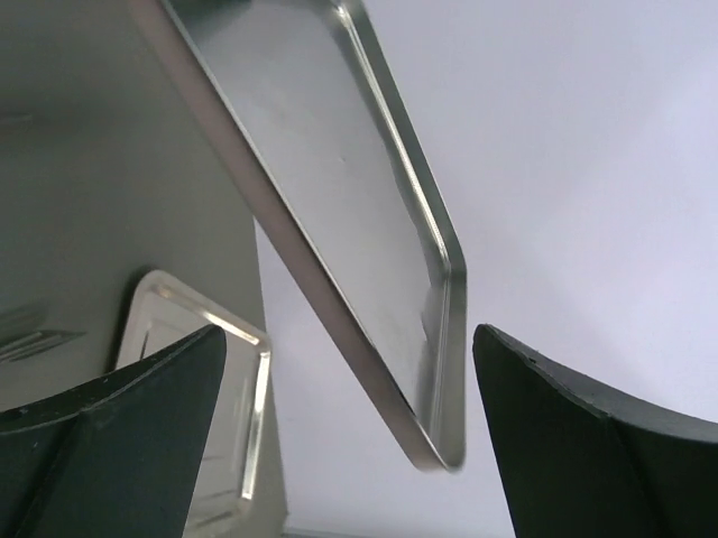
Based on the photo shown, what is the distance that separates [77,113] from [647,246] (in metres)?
0.630

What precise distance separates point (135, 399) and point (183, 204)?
0.413 m

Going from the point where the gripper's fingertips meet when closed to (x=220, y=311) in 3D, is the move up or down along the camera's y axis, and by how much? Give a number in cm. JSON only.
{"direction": "down", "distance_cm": 2.7}

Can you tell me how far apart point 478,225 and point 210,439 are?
17.08 inches

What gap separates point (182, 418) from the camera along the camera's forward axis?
0.109 metres

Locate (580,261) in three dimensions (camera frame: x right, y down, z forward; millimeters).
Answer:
(296, -15, 583)

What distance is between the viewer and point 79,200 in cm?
32.3

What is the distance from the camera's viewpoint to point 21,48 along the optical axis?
0.278 m

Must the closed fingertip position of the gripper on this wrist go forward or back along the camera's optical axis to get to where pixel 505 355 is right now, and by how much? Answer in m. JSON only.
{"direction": "back", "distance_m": 0.030}

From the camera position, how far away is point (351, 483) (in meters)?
0.783

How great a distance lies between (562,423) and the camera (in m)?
0.086

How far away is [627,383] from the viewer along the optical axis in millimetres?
621

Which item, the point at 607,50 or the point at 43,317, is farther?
the point at 607,50

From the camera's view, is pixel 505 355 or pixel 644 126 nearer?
pixel 505 355

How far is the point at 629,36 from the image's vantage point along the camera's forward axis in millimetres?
492

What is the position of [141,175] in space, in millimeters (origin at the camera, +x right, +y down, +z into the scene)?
(-196, -88, 394)

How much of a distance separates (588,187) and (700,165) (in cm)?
12.2

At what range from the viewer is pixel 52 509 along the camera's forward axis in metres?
0.064

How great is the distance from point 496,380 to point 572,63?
523 mm

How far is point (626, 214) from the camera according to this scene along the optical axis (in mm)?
551

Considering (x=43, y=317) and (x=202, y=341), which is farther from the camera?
(x=43, y=317)

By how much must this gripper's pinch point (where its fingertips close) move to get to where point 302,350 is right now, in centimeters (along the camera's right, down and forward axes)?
(-8.7, 10.4, 55.6)

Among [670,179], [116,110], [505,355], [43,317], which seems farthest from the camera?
[670,179]

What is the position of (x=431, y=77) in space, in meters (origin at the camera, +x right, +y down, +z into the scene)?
(0.091, -0.244, 0.547)

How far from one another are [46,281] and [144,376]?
0.262 metres

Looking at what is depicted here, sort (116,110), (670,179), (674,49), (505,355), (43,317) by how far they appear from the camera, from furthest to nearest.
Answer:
(670,179), (674,49), (116,110), (43,317), (505,355)

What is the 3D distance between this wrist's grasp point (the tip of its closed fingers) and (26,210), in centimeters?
25.7
